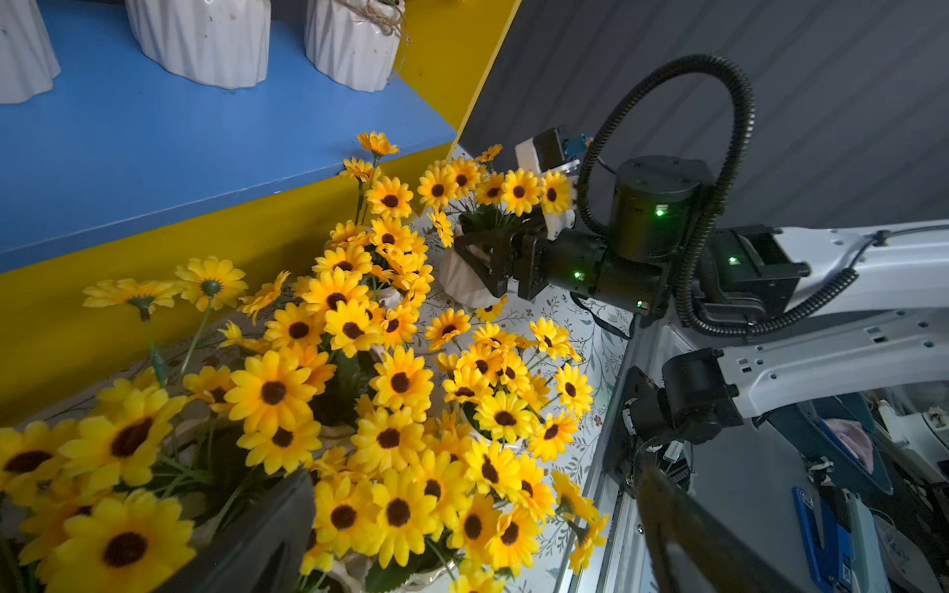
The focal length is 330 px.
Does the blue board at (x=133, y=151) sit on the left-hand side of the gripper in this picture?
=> yes
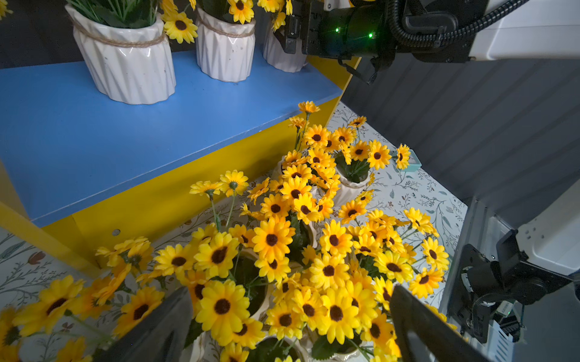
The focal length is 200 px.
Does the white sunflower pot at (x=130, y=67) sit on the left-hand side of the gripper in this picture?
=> yes
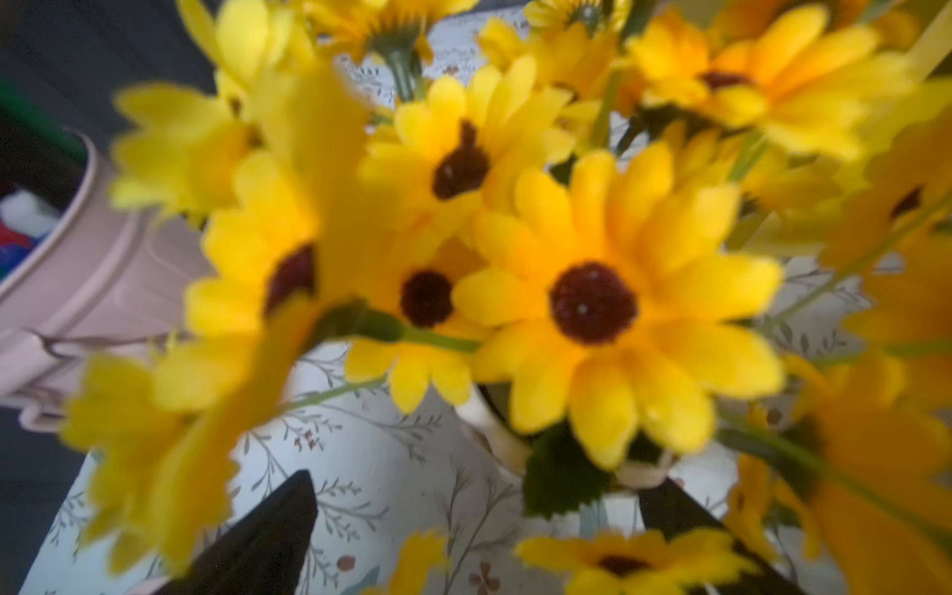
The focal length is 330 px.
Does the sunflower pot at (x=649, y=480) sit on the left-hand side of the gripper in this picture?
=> no
